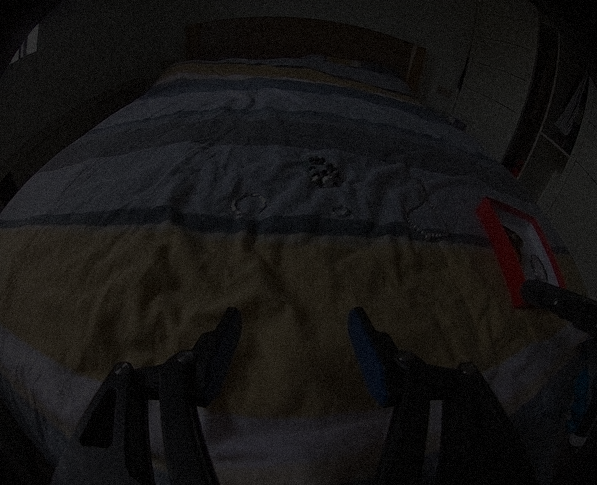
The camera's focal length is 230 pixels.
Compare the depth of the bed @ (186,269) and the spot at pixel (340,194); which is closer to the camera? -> bed @ (186,269)
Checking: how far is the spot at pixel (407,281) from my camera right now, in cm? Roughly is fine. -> 21
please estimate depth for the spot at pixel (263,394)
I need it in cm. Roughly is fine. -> 14
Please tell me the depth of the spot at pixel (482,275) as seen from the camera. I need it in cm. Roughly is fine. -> 23
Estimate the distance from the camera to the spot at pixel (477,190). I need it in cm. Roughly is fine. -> 37
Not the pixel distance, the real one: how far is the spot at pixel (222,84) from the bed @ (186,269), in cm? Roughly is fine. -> 103
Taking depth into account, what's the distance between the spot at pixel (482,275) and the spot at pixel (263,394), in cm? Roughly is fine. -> 29
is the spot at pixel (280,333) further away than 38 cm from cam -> no
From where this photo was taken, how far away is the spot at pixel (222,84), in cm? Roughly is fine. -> 81
